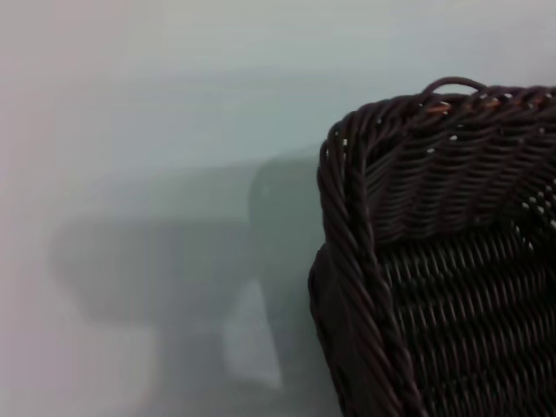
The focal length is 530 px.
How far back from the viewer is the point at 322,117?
39.2 cm

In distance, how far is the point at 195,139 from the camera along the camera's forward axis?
14.47 inches

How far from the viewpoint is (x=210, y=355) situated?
1.035ft

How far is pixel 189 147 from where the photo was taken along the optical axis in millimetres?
365

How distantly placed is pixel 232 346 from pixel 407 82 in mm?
243

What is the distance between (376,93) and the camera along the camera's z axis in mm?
406

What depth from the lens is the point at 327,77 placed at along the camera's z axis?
1.334 ft

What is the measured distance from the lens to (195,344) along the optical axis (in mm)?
316

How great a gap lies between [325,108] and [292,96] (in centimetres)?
2.6

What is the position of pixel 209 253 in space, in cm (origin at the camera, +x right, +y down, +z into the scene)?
(-4.0, 2.7, 33.9)

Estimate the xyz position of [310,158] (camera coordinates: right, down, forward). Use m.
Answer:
(0.027, -0.037, 0.377)

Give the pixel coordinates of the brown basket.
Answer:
[434, 261]

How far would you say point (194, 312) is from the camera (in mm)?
323
